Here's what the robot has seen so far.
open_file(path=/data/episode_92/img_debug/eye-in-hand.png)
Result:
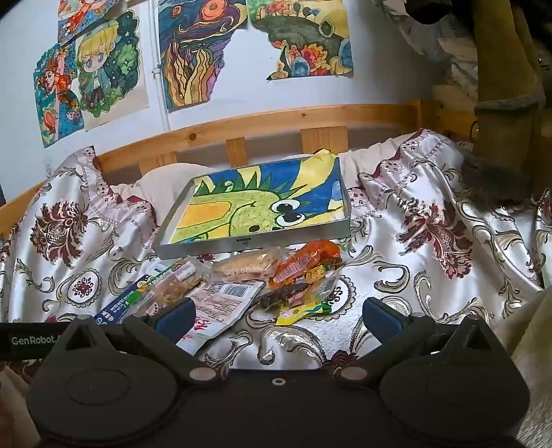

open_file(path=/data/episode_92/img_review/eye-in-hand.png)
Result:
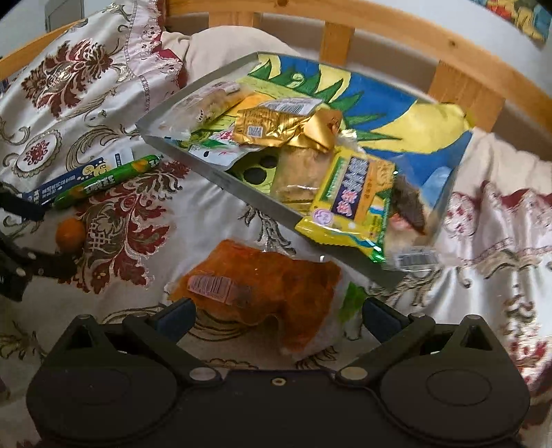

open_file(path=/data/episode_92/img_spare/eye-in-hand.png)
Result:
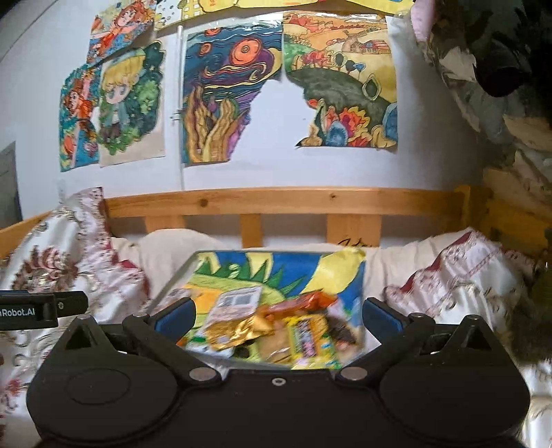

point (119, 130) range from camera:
23.2 in
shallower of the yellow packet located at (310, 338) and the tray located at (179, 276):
the yellow packet
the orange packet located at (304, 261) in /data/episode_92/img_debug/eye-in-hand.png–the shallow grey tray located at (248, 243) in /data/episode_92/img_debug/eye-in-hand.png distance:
4.5 in
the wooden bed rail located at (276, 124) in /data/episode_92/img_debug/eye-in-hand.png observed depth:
22.9 in
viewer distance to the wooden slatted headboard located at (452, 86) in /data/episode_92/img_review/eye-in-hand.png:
10.4 in
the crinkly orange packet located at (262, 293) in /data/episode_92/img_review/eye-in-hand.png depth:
5.8 in
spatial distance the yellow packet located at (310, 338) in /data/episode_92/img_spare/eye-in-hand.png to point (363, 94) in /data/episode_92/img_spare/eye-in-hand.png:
20.0 in
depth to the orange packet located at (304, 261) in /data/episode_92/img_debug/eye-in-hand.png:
12.8 in
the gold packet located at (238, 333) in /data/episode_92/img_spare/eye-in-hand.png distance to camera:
13.1 in
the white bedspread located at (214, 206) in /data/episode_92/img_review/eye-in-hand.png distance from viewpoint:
9.0 in
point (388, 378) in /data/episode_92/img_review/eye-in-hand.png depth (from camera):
2.0 in
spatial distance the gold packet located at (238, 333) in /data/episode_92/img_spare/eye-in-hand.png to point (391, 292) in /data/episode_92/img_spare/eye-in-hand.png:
9.1 in
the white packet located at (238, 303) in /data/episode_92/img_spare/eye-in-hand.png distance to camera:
16.2 in
